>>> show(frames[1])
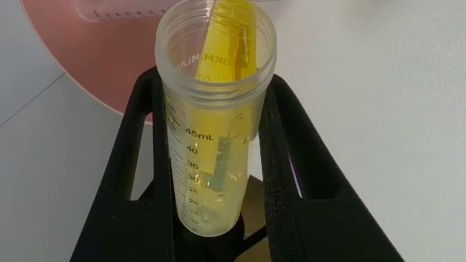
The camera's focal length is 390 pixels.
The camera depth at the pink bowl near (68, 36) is 265 millimeters.
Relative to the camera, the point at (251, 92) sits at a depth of 107 millimeters.
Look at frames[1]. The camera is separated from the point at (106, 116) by 546 millimeters.
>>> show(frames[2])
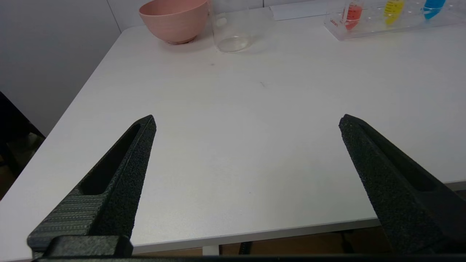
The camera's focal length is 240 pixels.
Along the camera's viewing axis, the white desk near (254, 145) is 281 millimeters out.
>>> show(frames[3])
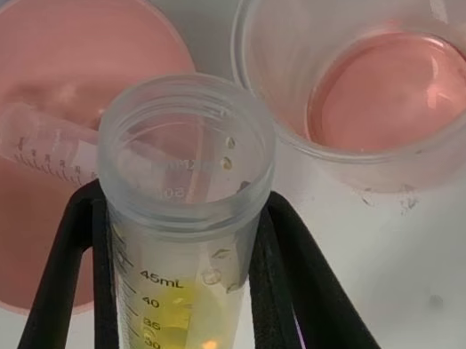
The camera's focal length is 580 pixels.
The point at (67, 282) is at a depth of 97 millimeters.
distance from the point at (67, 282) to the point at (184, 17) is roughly 243 millimeters
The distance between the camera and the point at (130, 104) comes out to 115 millimeters.
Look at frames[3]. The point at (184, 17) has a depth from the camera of 317 millimeters.
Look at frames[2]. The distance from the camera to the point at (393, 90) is 319 millimeters.
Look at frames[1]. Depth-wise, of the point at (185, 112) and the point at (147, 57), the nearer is the point at (185, 112).
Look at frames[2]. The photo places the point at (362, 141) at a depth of 99 millimeters.
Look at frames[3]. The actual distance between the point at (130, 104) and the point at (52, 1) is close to 170 millimeters.
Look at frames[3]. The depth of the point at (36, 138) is 279 millimeters.
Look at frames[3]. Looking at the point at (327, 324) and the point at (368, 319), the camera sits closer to the point at (327, 324).
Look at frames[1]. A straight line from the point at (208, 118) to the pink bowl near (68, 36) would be 201 millimeters long.
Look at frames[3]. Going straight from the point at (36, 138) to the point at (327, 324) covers 223 millimeters.
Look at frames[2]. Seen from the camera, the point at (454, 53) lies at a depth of 360 millimeters.
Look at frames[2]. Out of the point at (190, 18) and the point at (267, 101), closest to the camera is the point at (267, 101).
